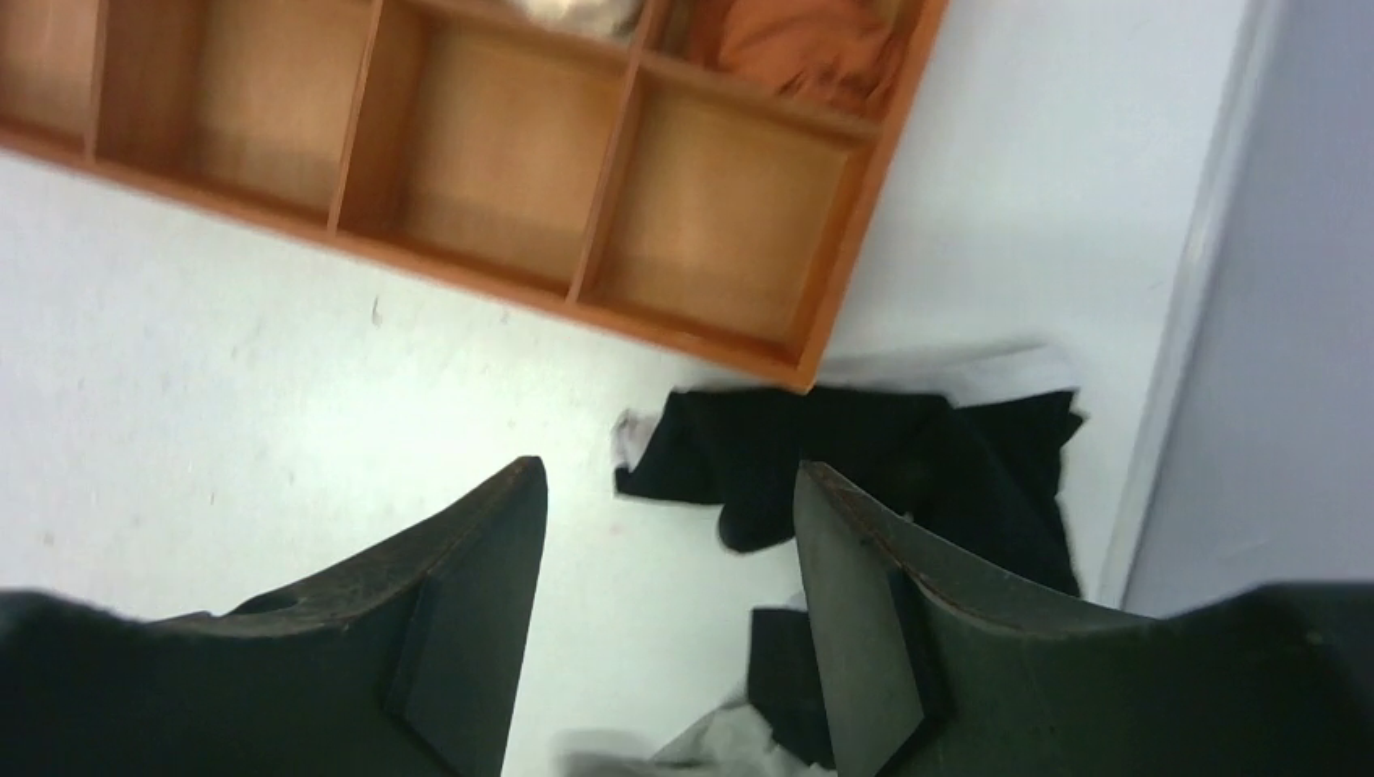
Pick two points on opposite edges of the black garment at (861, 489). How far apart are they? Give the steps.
Physical span ≈ 17.4 cm
Opposite edges: (616, 484), (1056, 493)
Span in the image = √((1056 − 616)² + (493 − 484)²) = 440 px
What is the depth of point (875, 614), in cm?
8.9
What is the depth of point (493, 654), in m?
0.106
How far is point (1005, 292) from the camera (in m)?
0.288
